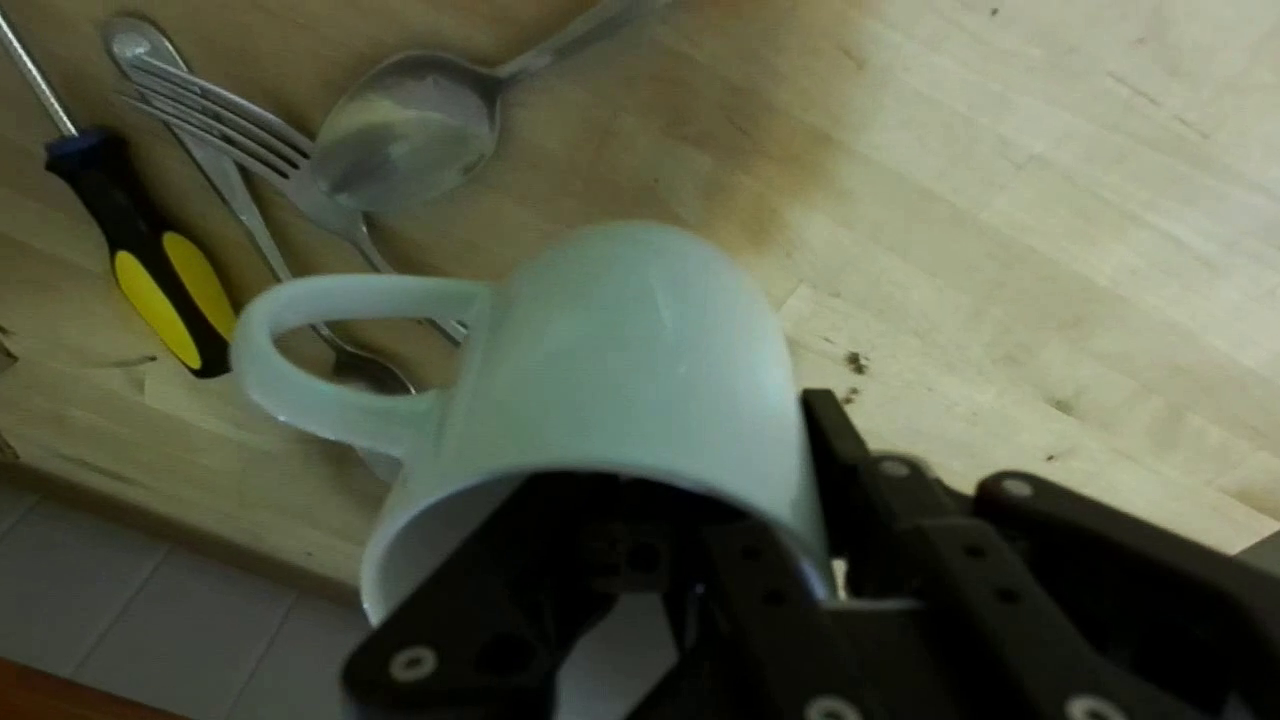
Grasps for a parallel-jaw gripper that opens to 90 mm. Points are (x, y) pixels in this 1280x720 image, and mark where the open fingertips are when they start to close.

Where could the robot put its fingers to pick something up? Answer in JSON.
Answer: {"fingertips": [[339, 44], [488, 200]]}

